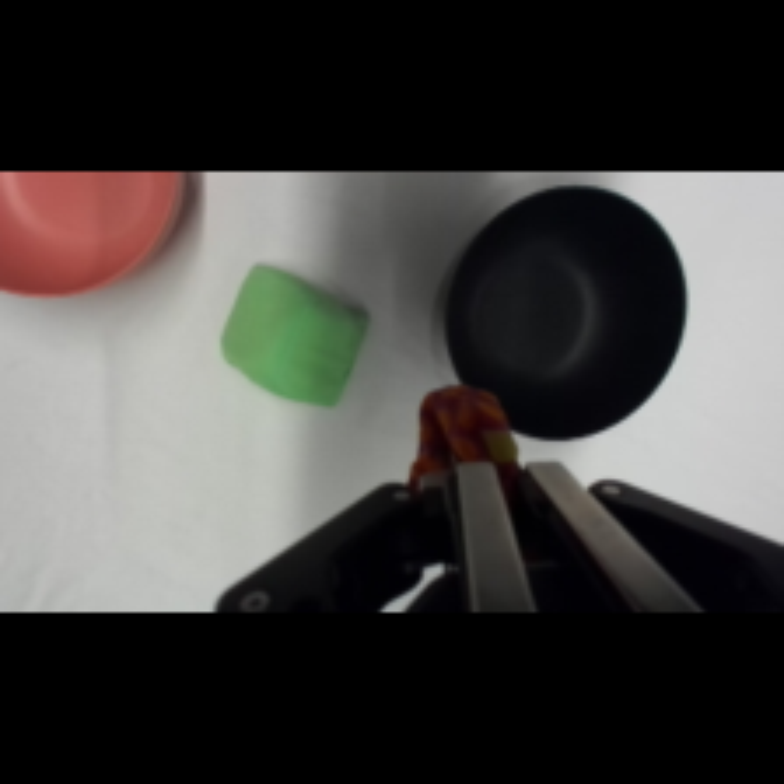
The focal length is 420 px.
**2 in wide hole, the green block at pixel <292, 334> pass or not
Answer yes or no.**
no

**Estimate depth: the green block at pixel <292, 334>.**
approx. 29.9 cm

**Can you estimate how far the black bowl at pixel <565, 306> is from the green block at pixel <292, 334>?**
approx. 22.4 cm

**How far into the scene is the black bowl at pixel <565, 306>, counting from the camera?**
approx. 35.4 cm

